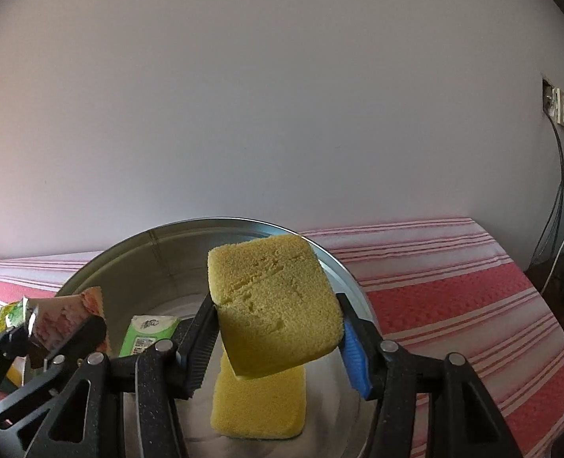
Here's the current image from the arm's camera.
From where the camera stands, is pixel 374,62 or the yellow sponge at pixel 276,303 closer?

The yellow sponge at pixel 276,303 is closest.

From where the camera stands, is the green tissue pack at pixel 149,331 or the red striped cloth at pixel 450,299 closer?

The green tissue pack is closest.

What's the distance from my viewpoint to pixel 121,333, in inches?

It's 7.3 in away.

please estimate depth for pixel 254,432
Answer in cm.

The depth is 10.8 cm.

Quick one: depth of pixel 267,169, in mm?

About 297 mm from the camera.

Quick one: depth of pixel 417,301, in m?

Somewhere near 0.214 m.

